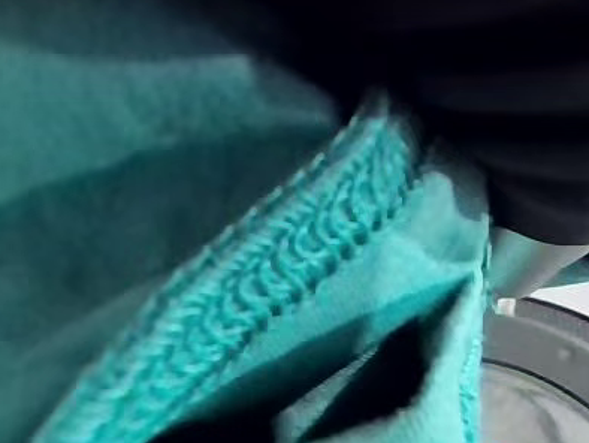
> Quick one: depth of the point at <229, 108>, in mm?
Estimated at 74 millimetres.
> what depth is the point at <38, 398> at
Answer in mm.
The depth is 68 millimetres.
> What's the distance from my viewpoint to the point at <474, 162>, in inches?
I'd say 2.8 inches.
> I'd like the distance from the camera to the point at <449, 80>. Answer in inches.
Maybe 2.6 inches.
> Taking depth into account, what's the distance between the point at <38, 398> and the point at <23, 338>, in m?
It's about 0.014 metres.
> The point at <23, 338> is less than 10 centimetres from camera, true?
yes
